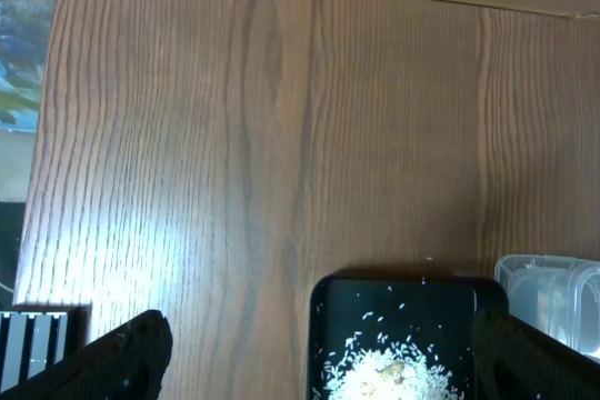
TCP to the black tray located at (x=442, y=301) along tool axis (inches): 9
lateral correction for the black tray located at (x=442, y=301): right
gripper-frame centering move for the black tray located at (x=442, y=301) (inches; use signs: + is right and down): 5, 7
